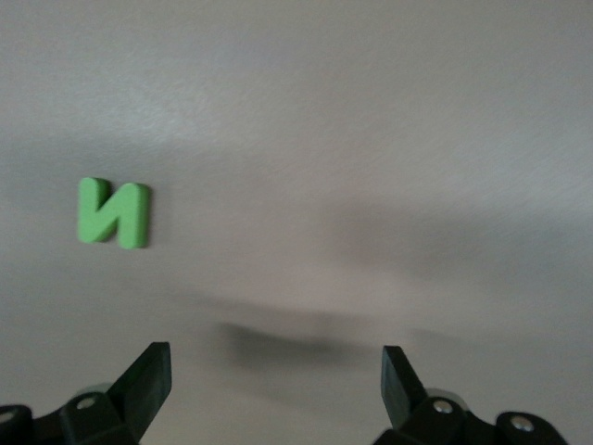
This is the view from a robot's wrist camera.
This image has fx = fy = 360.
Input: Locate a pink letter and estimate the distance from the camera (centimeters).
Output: not in the image
Input: If I'm looking through this camera, how far away is the green letter?
Output: 17.0 cm
